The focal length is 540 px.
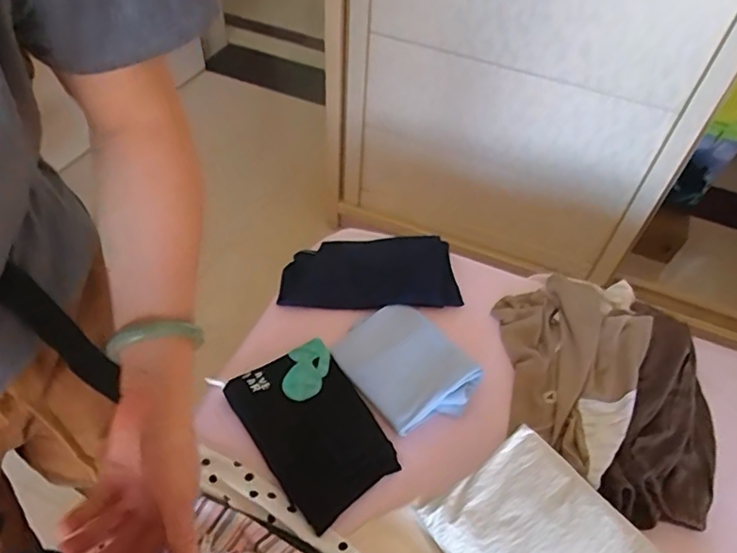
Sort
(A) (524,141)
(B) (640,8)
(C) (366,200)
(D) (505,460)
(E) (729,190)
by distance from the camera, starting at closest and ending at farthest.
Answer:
1. (D) (505,460)
2. (B) (640,8)
3. (A) (524,141)
4. (C) (366,200)
5. (E) (729,190)

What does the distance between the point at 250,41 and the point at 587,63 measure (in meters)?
1.331

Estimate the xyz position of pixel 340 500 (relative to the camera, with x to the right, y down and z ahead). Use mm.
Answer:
(-38, 302, 733)

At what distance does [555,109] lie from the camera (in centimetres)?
118.6

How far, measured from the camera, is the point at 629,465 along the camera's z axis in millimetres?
743

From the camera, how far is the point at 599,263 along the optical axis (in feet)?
4.756

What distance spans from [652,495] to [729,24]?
0.805m

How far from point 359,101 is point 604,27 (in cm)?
57.1

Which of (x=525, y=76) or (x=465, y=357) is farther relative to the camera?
(x=525, y=76)

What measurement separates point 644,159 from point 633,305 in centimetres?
37.9

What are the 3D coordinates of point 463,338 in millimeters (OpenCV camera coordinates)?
(161, 104, 917)

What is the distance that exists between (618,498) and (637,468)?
0.051 m

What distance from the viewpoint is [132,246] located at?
0.406 metres

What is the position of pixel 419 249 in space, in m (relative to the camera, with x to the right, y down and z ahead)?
(0.094, -0.050, 1.002)

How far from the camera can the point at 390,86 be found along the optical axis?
1.308 metres

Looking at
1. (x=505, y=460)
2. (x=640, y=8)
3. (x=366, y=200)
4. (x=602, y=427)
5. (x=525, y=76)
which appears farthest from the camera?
(x=366, y=200)

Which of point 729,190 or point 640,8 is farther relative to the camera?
point 729,190

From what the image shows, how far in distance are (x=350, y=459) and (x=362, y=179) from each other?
92.8 centimetres

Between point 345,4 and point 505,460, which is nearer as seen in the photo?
point 505,460

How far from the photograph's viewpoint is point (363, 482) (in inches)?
29.88

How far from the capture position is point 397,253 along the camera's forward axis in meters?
1.011

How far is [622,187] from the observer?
1.227 metres

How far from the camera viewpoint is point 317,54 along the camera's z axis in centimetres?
191.8
